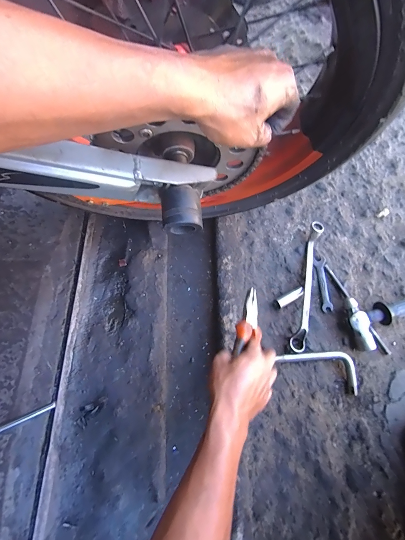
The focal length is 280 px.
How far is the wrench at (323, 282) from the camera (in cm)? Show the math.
Opposite edges: (318, 257), (328, 312)
Real size across the line of sight ≈ 12.2 cm
Size in the image = √((328 - 318)² + (312 - 257)²) = 56 px
Depth = focal length × real size / size in the image = 280 × 12.2 / 56 = 61.0 cm
